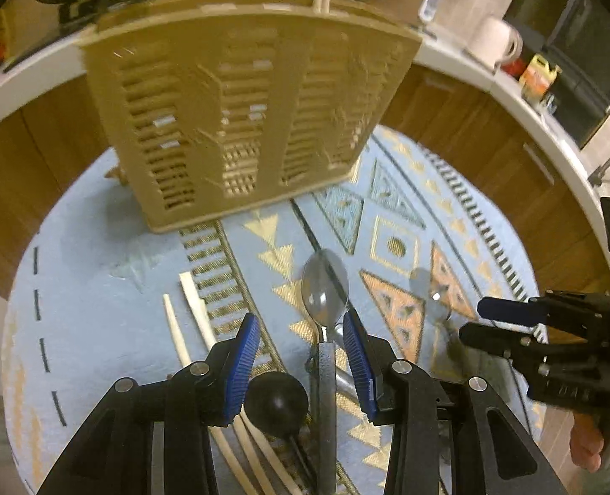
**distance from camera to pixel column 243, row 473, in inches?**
approx. 4.3 in

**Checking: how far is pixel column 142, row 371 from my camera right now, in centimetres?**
approx. 12.7 cm

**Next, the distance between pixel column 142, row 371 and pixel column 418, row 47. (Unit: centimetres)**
approx. 26.6 cm

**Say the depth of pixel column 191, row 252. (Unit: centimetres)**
approx. 17.1 cm

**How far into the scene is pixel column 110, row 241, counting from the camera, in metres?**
approx. 0.159 m

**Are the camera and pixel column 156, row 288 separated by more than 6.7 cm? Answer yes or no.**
yes

